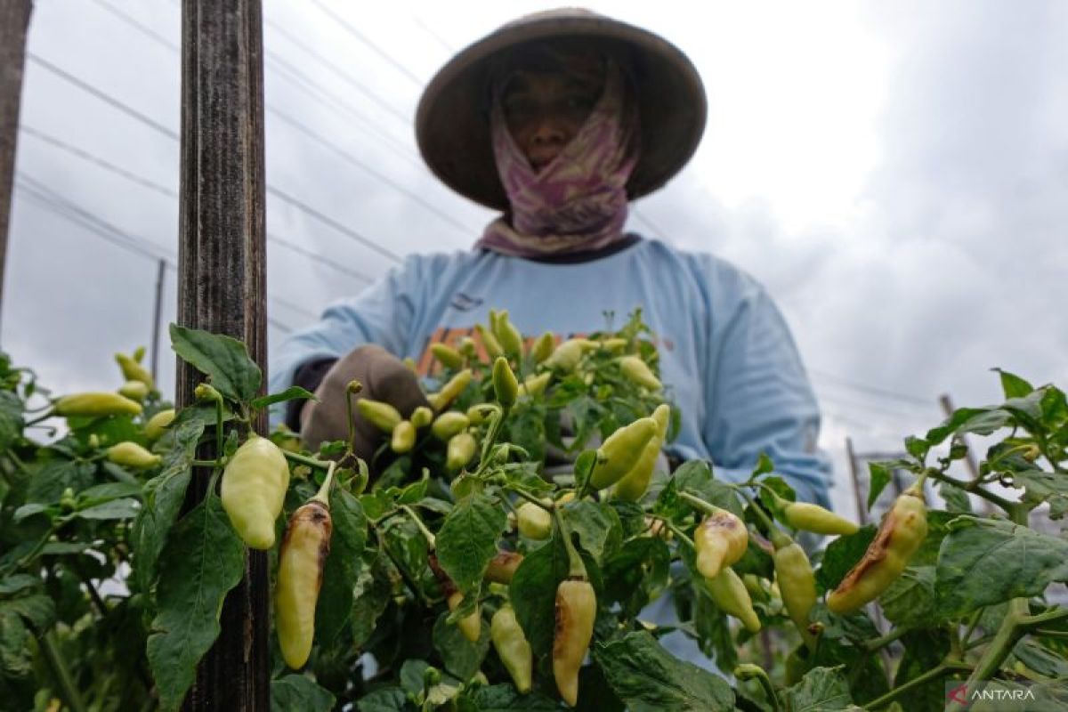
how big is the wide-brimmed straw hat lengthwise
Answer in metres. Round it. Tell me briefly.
I'd put the wide-brimmed straw hat at 0.4 m.
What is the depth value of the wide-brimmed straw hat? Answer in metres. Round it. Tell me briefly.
Approximately 1.9 m.
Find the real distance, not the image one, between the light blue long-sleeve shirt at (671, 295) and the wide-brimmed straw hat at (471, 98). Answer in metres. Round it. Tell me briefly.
I get 0.4 m.
